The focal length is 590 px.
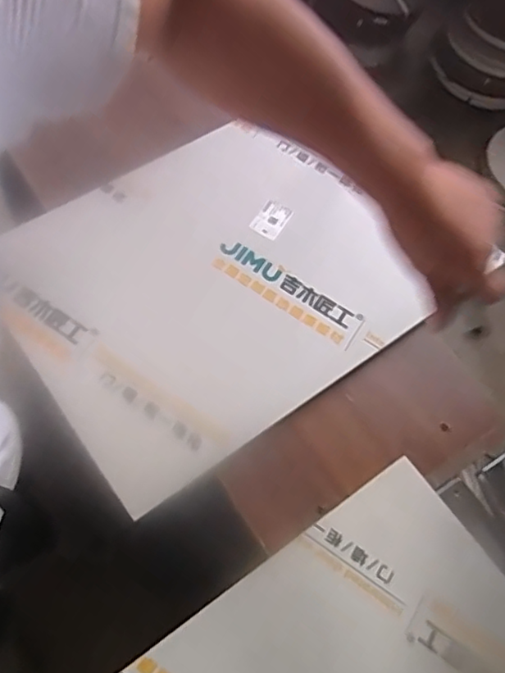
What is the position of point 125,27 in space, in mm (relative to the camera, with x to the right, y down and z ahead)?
(-80, -189, 366)

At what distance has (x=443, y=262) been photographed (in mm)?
518

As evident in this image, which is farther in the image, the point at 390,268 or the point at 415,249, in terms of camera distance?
the point at 390,268

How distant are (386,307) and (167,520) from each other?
384 millimetres

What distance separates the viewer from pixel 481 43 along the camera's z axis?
2.23 m

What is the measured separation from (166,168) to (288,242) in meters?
0.20

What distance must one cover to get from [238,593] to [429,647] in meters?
0.20

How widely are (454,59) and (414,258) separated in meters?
2.10

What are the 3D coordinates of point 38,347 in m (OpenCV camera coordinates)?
(-0.259, 0.013, 0.681)

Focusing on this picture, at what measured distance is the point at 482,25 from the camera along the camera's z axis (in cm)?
220.3

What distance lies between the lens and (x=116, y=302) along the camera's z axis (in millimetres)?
740

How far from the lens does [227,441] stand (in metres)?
0.68

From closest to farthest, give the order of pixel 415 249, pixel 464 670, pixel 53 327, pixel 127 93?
pixel 415 249, pixel 464 670, pixel 53 327, pixel 127 93

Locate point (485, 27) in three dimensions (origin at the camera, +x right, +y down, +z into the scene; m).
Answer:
(0.798, -1.073, 2.206)

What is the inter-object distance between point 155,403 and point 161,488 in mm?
103

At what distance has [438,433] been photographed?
735mm

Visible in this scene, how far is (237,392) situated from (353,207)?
328mm

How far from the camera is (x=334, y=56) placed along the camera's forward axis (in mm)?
475

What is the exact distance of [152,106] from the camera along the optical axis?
36.07 inches

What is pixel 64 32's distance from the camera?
33.0 cm

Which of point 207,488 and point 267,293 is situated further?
point 267,293

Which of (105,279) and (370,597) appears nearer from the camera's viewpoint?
(370,597)

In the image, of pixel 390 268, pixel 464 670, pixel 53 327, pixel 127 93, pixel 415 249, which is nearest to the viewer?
pixel 415 249
